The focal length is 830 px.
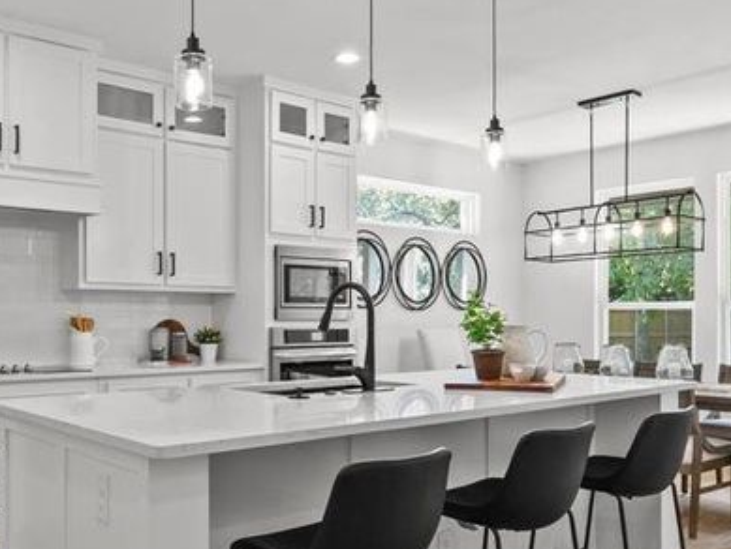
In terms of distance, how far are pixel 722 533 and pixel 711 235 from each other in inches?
108

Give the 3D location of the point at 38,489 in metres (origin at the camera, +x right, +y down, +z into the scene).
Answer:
(-0.95, 0.62, 2.29)

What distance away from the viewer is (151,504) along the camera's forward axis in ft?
5.86

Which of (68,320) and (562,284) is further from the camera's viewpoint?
(562,284)

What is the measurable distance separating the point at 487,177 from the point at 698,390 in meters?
3.17

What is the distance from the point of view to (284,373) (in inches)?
198

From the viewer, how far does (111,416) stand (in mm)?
2172

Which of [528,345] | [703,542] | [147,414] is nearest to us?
[147,414]

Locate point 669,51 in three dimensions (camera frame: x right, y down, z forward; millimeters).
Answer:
(1655, -1214, 4898)

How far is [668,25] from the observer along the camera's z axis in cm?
448

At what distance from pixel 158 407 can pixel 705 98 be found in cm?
472

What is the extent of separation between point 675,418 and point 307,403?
1.28 meters

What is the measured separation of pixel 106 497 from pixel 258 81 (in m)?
3.57

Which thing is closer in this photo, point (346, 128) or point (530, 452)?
point (530, 452)

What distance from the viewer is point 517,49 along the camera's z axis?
187 inches

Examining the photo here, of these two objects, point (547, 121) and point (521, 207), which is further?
point (521, 207)

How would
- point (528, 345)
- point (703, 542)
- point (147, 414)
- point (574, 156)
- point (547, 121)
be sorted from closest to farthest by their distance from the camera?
point (147, 414) → point (528, 345) → point (703, 542) → point (547, 121) → point (574, 156)

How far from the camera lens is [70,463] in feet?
6.96

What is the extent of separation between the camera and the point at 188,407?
7.92ft

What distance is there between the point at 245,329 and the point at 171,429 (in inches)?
123

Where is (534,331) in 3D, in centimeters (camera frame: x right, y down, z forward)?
(63, 23, 324)

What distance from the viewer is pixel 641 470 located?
287 centimetres

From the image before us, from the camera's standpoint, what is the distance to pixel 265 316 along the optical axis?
16.3ft
